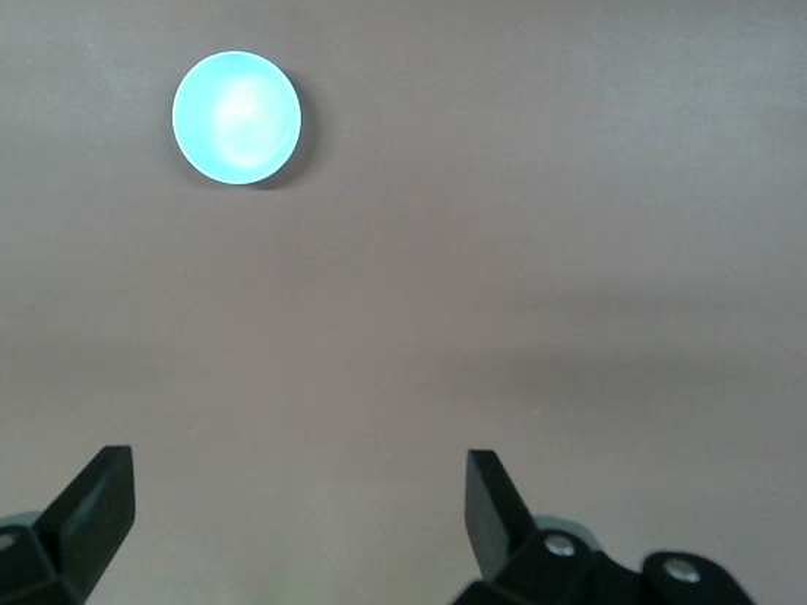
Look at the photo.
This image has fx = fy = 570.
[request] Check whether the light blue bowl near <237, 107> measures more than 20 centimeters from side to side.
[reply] no
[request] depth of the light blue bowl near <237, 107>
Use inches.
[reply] 21.8
